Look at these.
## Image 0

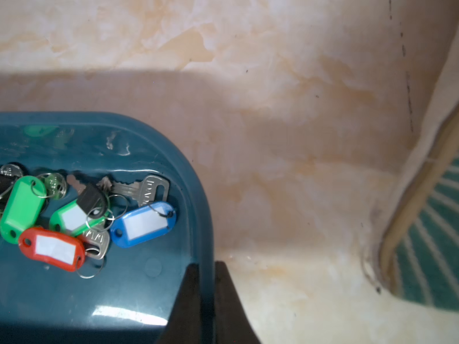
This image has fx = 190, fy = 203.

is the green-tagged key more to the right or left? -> left
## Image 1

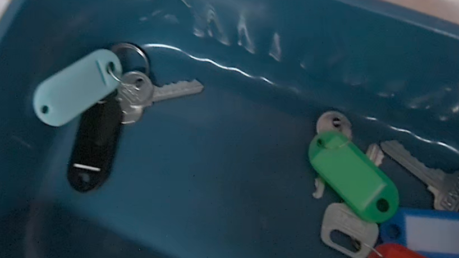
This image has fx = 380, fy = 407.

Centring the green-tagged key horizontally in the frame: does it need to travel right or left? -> left
